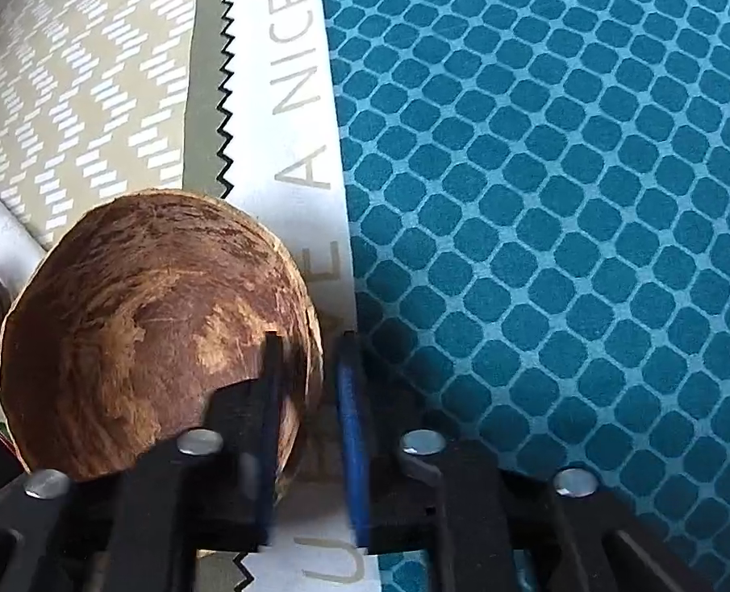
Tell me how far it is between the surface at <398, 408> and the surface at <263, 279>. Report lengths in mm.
59 millimeters

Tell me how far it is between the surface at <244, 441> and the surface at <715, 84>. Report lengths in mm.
156 millimeters

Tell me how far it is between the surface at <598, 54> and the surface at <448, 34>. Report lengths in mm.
50 millimeters

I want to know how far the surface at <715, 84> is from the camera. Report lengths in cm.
11.1 centimeters

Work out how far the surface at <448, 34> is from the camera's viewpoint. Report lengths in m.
0.144 meters

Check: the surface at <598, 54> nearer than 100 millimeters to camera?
Nope

